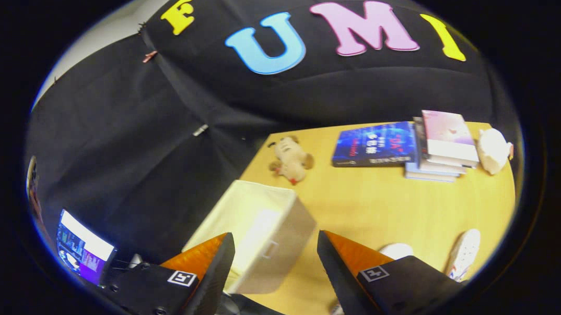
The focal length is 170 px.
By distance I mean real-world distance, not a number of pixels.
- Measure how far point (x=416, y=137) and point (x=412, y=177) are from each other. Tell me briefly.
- Point (x=416, y=137) and point (x=412, y=177) sit about 14.3 cm from each other.
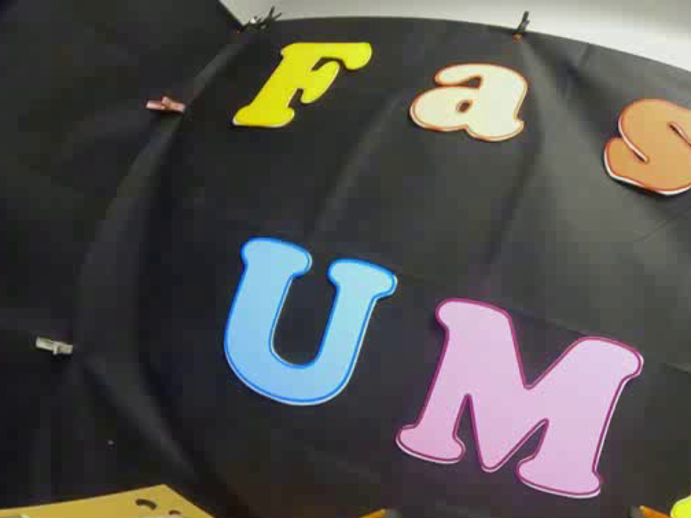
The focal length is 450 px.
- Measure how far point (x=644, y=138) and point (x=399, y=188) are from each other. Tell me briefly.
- Point (x=644, y=138) and point (x=399, y=188) sit about 49.4 cm from each other.
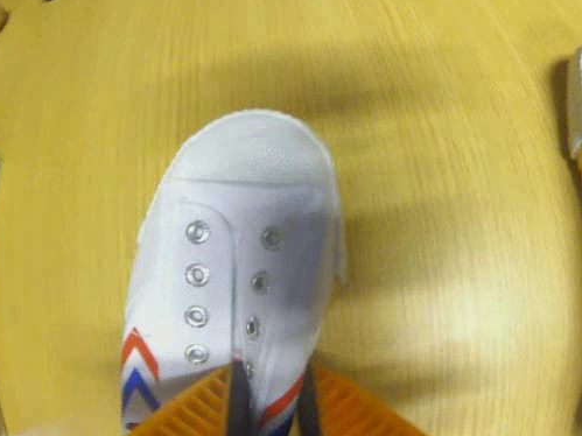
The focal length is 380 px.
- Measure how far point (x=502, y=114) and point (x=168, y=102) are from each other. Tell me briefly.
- Point (x=502, y=114) and point (x=168, y=102) sit about 18.2 cm from each other.
